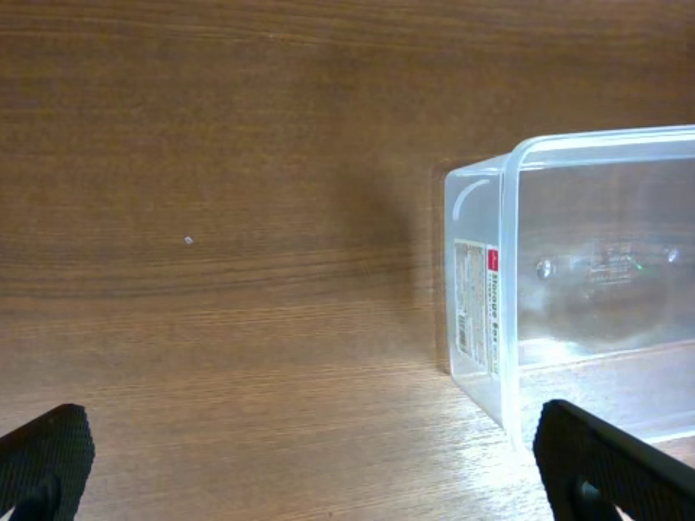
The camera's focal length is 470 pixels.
distance, fingertips to the container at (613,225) - 376mm.
